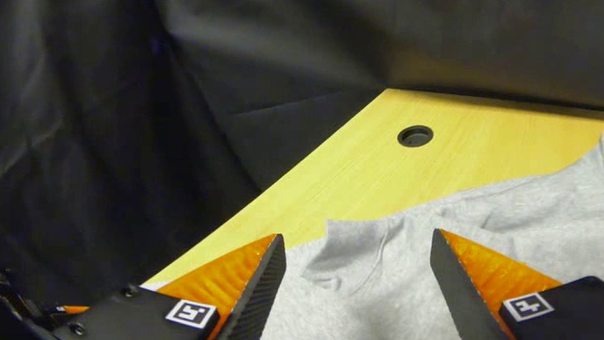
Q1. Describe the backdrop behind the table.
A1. black sheeting or curtain

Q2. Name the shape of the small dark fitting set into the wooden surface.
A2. round

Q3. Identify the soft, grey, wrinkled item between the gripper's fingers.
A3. a piece of grey fabric

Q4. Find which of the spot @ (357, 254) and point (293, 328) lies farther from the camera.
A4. The spot @ (357, 254)

